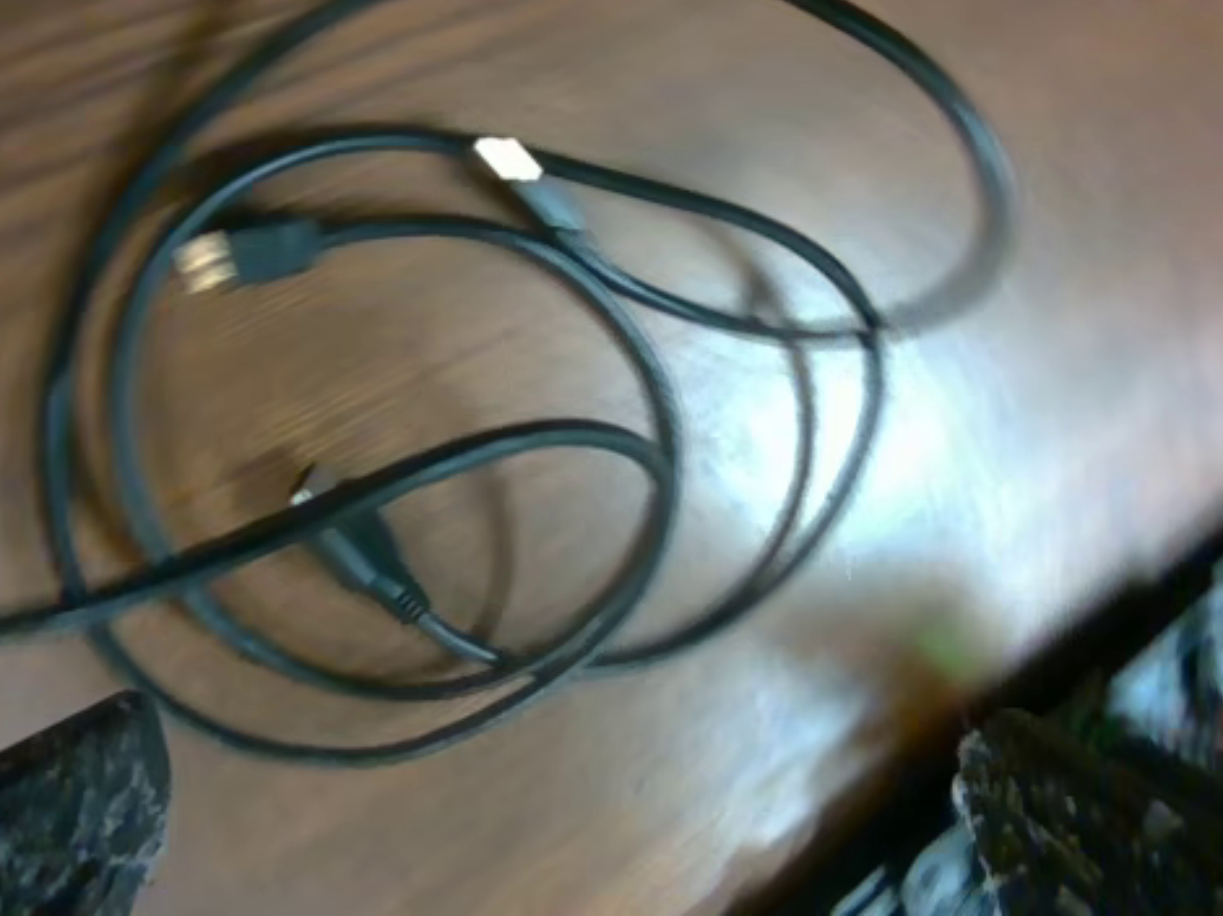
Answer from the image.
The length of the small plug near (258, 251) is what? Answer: Approx. 34 mm
